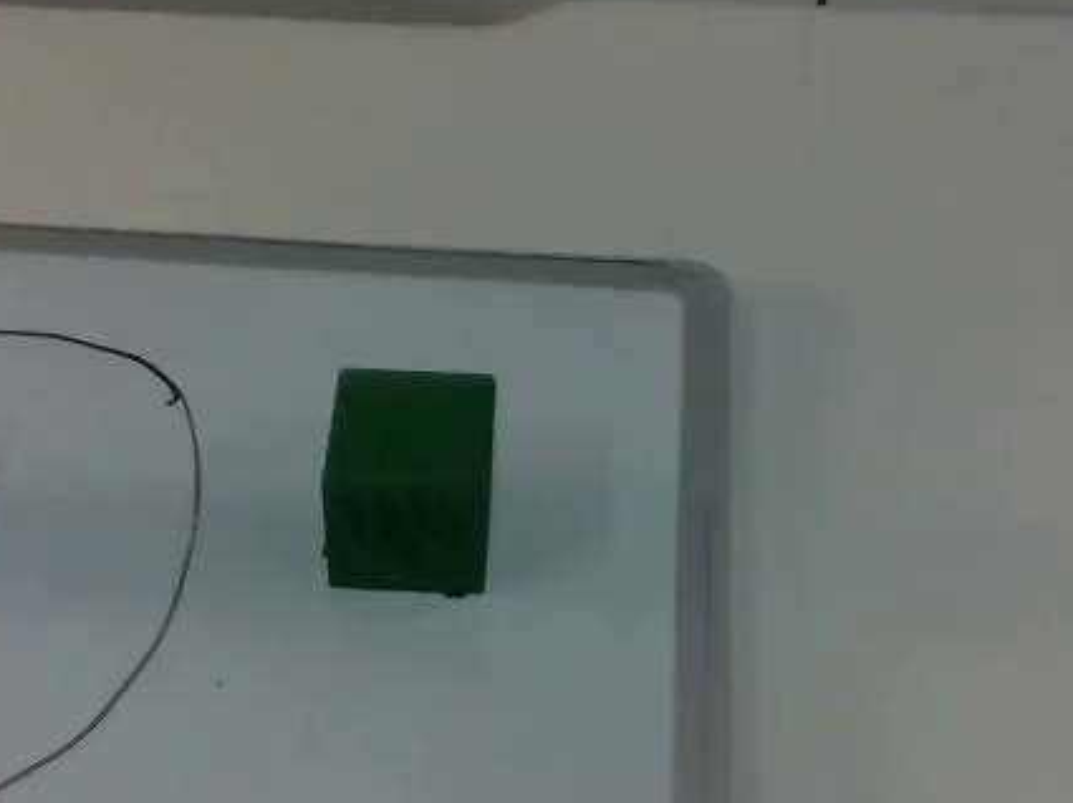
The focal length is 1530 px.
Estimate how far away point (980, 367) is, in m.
0.551
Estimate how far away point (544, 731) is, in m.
0.445
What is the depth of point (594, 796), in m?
0.431
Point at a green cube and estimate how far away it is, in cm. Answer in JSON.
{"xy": [410, 433], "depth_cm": 44.9}
